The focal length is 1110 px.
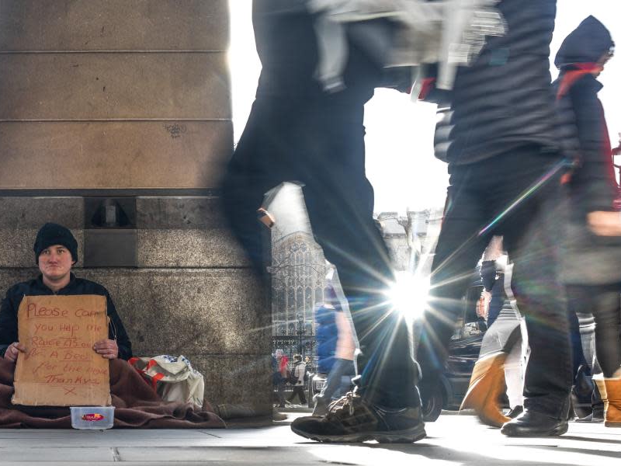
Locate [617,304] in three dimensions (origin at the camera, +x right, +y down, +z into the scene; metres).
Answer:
(1.49, 0.35, 5.40)

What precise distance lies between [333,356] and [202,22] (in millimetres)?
2440

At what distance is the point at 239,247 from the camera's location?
2.93 meters

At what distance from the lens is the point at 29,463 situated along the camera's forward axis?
2331 millimetres

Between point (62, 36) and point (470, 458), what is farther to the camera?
point (62, 36)

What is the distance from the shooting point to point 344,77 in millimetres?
3180

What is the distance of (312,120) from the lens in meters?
3.19

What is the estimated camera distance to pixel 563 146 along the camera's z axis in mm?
3761

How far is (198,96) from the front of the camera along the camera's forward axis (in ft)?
20.2

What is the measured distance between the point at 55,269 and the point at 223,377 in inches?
45.2

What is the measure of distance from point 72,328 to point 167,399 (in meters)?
0.71

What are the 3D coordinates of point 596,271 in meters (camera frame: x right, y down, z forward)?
(1.35, 0.18, 5.23)

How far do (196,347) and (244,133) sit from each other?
10.2 feet

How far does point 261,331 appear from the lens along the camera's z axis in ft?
20.0

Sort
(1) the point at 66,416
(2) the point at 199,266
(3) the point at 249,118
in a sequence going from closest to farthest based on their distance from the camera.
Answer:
(3) the point at 249,118 < (1) the point at 66,416 < (2) the point at 199,266

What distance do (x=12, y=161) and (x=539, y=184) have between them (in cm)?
351

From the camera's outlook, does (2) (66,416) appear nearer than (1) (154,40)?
Yes

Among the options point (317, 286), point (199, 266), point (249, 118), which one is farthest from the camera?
point (317, 286)

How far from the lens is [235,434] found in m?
4.32

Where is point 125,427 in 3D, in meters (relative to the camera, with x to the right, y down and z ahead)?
(-0.82, 0.86, 4.94)

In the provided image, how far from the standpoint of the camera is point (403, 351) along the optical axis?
10.6 feet

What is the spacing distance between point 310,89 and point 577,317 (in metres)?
3.31
